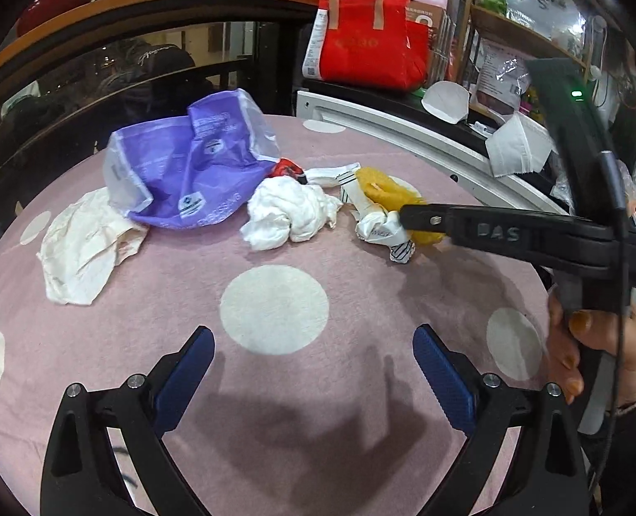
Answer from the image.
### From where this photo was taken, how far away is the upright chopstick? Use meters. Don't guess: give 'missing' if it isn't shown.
missing

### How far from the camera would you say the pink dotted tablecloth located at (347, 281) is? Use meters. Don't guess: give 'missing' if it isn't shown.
About 0.181 m.

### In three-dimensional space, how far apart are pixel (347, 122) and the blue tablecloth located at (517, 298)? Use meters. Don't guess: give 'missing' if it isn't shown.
missing

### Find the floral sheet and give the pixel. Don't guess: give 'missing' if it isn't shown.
missing

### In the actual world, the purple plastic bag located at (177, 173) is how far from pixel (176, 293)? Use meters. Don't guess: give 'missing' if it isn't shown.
About 0.088 m.

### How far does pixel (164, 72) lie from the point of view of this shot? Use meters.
About 0.877 m.

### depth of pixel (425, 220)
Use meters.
About 0.149 m.

